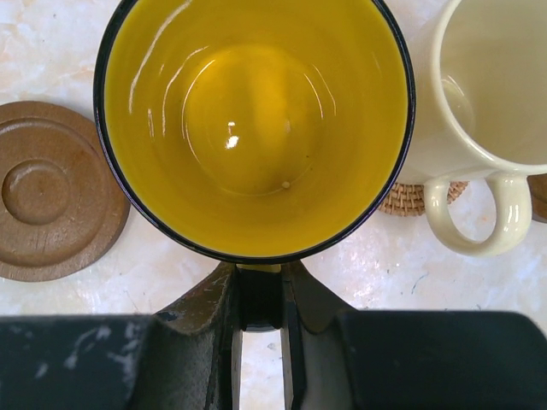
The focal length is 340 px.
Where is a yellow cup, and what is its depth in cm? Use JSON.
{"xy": [255, 120], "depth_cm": 12.8}
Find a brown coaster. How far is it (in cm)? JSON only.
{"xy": [63, 204], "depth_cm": 20.4}
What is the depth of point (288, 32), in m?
0.114
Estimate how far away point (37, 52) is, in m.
0.209
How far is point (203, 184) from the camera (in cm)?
12.3
